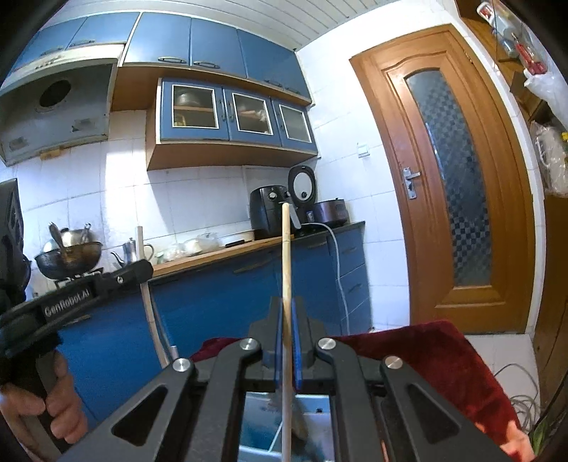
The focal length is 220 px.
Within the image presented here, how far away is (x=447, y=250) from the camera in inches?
38.47

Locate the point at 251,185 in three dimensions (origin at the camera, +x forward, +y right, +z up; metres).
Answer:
(1.431, -0.222, 0.415)

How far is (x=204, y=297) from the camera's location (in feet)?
2.149

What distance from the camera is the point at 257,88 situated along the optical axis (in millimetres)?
1080

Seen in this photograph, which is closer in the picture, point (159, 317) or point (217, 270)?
point (159, 317)

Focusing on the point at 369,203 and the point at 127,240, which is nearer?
the point at 127,240

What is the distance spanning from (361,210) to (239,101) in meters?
1.024

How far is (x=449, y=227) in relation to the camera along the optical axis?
3.107 feet

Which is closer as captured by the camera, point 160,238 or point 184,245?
point 184,245

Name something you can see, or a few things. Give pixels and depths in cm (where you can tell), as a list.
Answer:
- dark red flowered cloth (447,359): 23.7 cm
- wooden chopstick (286,256)

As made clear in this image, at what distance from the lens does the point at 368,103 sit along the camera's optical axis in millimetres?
1109

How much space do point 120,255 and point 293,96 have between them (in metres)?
1.452

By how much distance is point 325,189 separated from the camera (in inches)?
59.97

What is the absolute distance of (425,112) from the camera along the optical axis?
0.870m

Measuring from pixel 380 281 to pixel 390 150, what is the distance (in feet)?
2.763

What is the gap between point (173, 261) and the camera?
0.787 m

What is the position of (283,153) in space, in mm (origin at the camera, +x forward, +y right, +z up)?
(1327, -9, 604)

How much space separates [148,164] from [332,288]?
117.7cm
